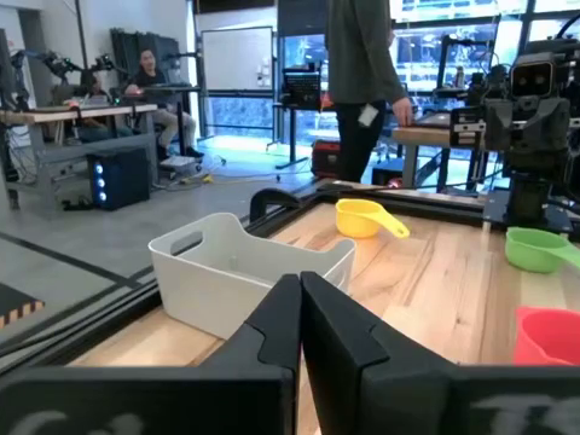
- point column 343, row 119 range from camera: 7.6 ft.
- point column 253, row 172 vs point column 135, row 346 depth delta: 14.2 ft.
- point column 352, row 83 distance to camera: 7.1 ft.
- deeper object, point column 40, row 317 vs point column 199, row 198: Point column 199, row 198.
